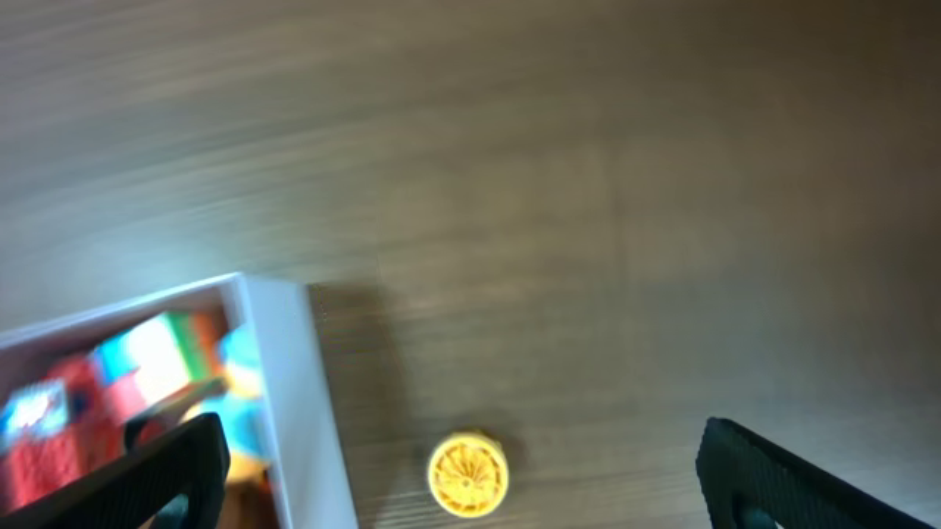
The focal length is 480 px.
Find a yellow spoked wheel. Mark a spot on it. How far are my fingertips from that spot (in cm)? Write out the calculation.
Where the fingertips would meet: at (465, 437), depth ≈ 9.5 cm
Yellow spoked wheel: at (468, 470), depth ≈ 30.1 cm
Ahead = object depth - fingertip depth = 30.1 - 9.5 = 20.6 cm
Right of the fingertips ≈ 0.2 cm
Down from the fingertips ≈ 9.7 cm
Distance = √(ahead² + right² + down²) = √(20.6² + 0.2² + 9.7²) = 22.8 cm
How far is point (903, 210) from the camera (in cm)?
32.0
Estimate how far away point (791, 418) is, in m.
0.31
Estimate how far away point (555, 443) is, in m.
0.32
